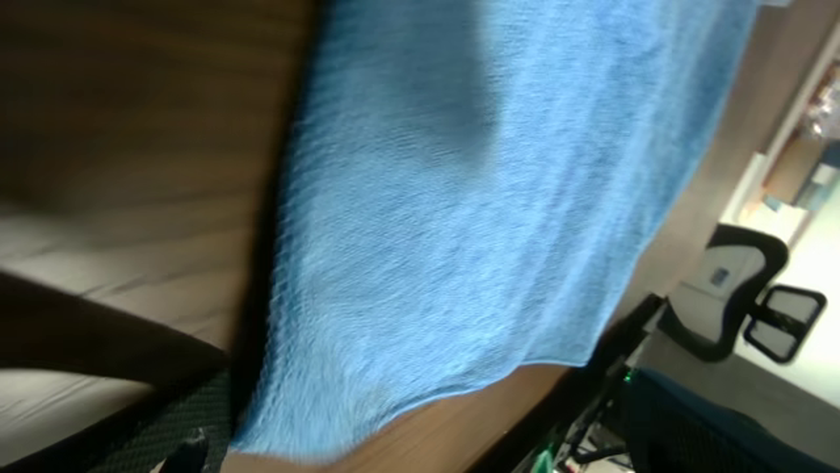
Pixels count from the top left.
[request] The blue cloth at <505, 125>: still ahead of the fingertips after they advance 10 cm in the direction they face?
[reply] No
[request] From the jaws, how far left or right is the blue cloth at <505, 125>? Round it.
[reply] Right by 1 in
